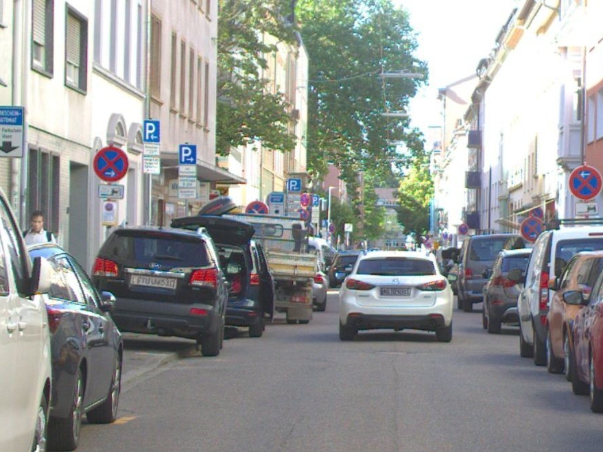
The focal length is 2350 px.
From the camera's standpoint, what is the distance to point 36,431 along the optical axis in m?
12.1

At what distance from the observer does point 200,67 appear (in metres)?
65.6

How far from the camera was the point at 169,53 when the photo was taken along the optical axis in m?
57.6

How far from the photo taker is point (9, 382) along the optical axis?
11063mm

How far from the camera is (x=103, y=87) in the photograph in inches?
1818

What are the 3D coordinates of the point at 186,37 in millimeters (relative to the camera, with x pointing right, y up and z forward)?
(-3014, 4901, 61832)

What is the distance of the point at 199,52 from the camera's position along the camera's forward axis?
65376 millimetres

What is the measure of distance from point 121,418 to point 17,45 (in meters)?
18.0

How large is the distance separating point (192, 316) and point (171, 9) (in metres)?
26.9

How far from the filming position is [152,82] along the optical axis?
54.0 meters

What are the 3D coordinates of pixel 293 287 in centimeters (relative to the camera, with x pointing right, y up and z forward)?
(-16, -121, 4719)

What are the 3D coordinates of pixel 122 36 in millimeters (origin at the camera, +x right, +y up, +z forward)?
(-3738, 3948, 49498)

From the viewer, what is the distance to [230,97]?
75306mm

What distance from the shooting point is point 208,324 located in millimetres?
31268
